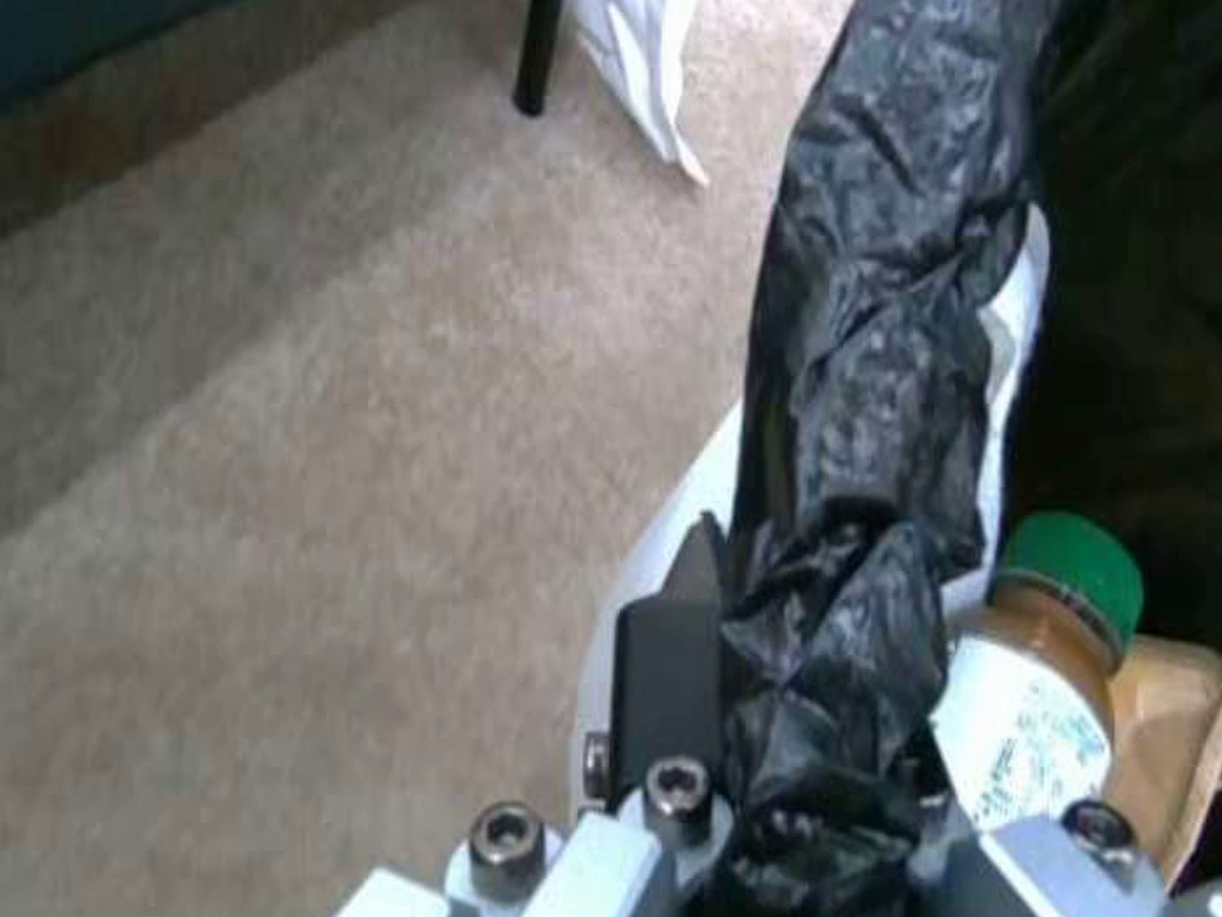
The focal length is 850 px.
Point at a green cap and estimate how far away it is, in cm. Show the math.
Position in the image: (1060, 552)
Edge pixels: (1063, 599), (1104, 531)
Size in the image = sqrt((1104 - 1063)^2 + (599 - 531)^2) = 79 px
Real size ≈ 2.3 cm
Distance from the camera = focal length * real size / size in the image = 850 * 2.3 / 79 = 24.7 cm
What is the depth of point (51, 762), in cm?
39.4
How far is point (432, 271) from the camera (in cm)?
58.5
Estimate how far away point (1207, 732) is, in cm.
23.9
